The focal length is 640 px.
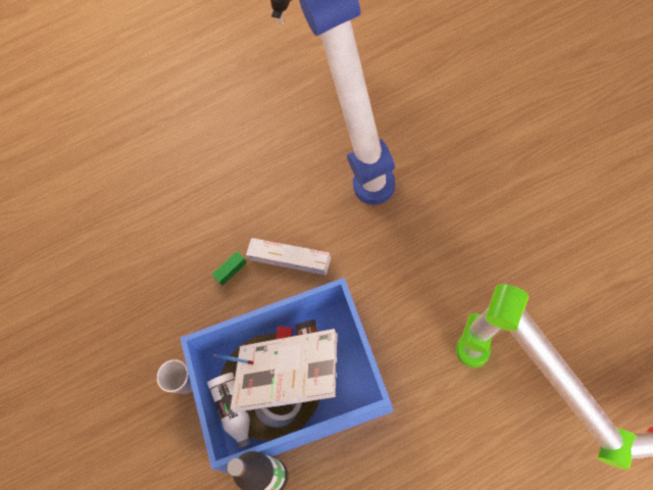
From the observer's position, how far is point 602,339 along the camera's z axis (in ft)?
4.714

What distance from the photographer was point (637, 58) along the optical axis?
1708mm

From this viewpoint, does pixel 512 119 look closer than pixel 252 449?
No

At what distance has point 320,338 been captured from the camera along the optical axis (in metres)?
1.397

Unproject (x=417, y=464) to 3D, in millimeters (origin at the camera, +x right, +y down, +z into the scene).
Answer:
(200, 480, 1388)

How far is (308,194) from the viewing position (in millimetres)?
1688

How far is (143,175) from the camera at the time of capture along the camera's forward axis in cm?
178.6

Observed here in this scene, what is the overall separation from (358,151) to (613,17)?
2.897 feet

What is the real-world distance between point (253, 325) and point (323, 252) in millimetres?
249

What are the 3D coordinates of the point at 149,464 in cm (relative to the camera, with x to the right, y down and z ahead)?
(-41.0, 50.9, 147.0)

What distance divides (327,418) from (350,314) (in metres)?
0.249

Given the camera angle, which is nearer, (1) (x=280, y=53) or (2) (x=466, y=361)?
(2) (x=466, y=361)

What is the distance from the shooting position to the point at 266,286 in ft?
5.256

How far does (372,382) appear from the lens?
1469 mm

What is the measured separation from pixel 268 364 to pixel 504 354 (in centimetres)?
53.7

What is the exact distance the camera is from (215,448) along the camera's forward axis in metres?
1.369
